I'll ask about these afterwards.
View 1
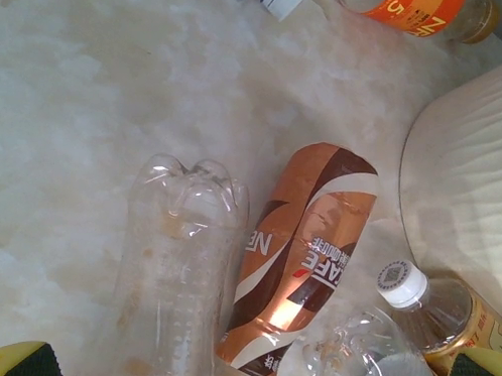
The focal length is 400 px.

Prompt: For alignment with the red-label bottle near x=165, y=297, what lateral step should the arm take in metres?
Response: 0.040 meters left

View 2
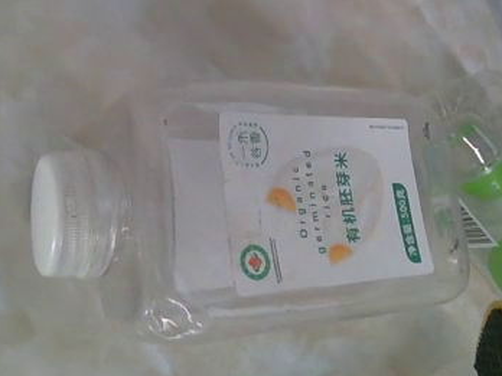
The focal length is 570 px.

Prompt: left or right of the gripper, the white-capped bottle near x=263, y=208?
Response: Right

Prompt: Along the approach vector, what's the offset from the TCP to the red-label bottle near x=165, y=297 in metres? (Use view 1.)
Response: 0.078 meters

